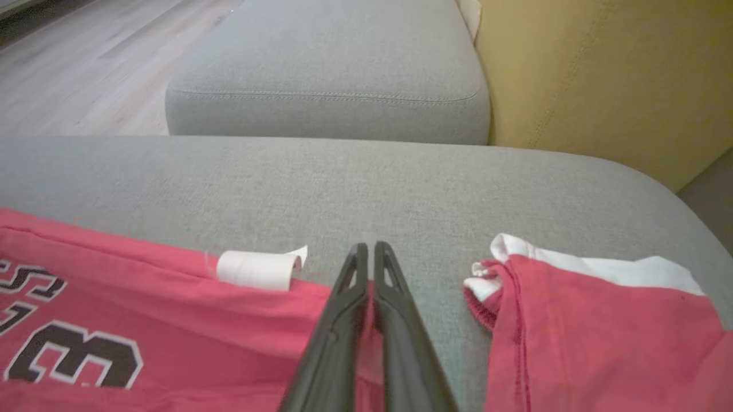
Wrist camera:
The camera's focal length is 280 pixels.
depth to pixel [517, 67] (centimeters): 41.0
front-most of pixel [542, 351], pixel [93, 102]: pixel [542, 351]
distance from camera to pixel [446, 137] (centimeters): 45.0
farther target (pixel [575, 204], pixel [371, 35]): pixel [371, 35]
sensor-to-pixel [454, 377] distance (centimeters): 15.5
